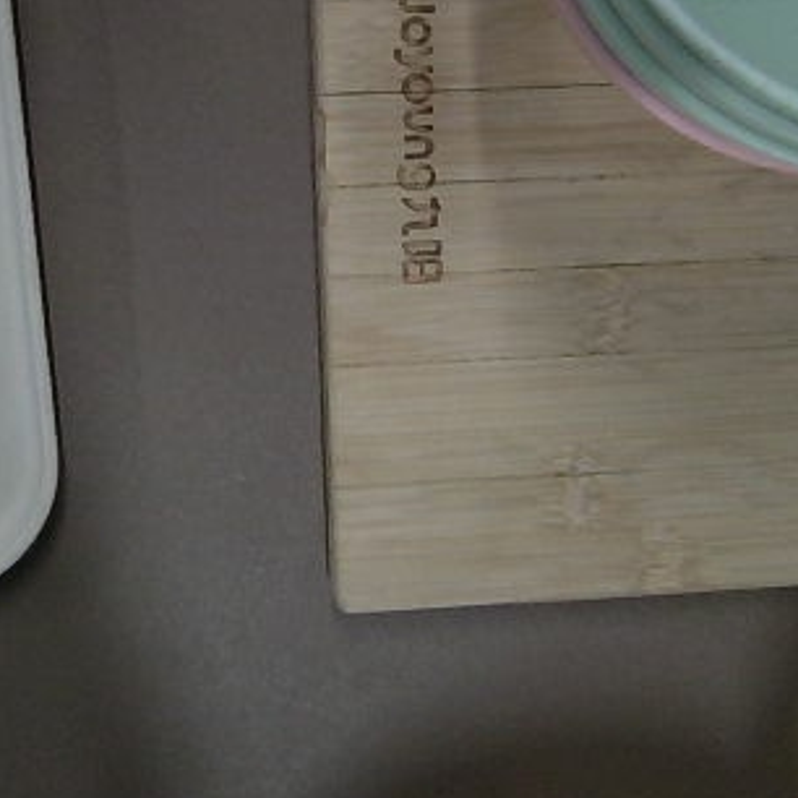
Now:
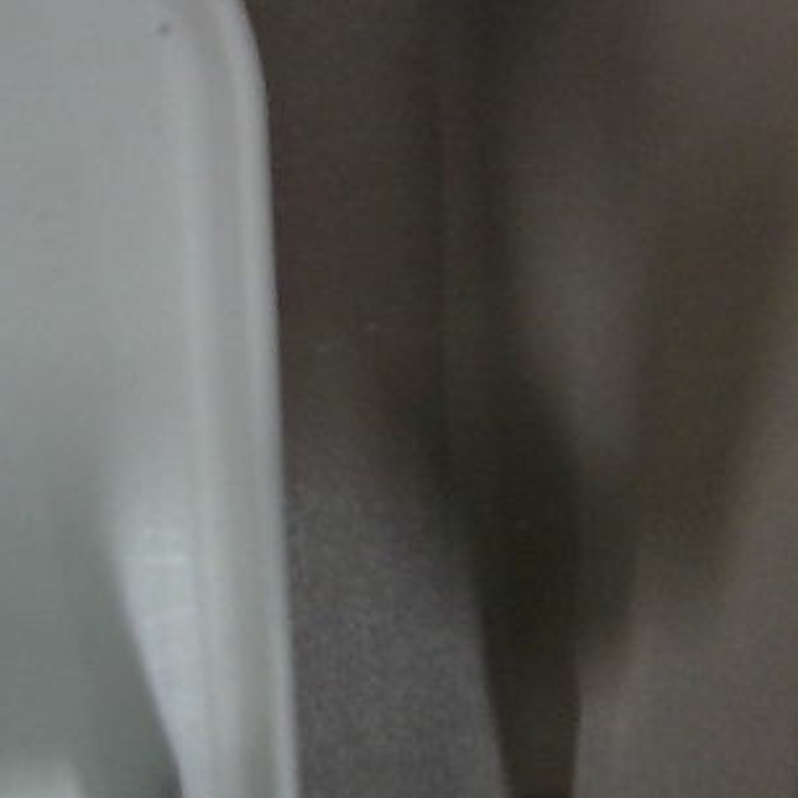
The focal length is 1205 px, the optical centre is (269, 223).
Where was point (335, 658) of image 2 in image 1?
[53, 120]
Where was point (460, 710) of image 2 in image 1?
[119, 151]
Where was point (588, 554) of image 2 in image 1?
[177, 66]
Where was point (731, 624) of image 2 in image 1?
[256, 107]
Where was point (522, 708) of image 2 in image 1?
[151, 151]
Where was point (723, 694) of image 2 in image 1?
[257, 147]
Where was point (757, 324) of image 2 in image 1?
out of view
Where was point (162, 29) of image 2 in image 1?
out of view
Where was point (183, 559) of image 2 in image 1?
out of view
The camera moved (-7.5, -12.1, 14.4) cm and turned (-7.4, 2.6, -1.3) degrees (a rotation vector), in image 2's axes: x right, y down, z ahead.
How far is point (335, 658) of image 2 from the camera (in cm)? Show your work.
Same point in image 1: (53, 120)
Lens distortion: small
Without the rotation = (53, 120) rotated by (7.4, -2.6, 1.3) degrees = (-5, -47)
Parallax in y = -47 - 658 = -705 px
Pixels from centre = -47 - 223 = -270 px
Depth = (focal length * move down - pixels from centre * move ahead) / parallax = (1205 * (-12.1) - (-270) * 14.4) / (-705) = (-14580.5 - (-3888)) / (-705) = -10692.5 / (-705) = 15.2 cm
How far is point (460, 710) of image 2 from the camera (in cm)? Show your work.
Same point in image 1: (119, 151)
Lens distortion: small
Without the rotation = (119, 151) rotated by (7.4, -2.6, 1.3) degrees = (64, -12)
Parallax in y = -12 - 710 = -722 px
Pixels from centre = -12 - 223 = -235 px
Depth = (focal length * move down - pixels from centre * move ahead) / parallax = (1205 * (-12.1) - (-235) * 14.4) / (-722) = (-14580.5 - (-3384)) / (-722) = -11196.5 / (-722) = 15.5 cm
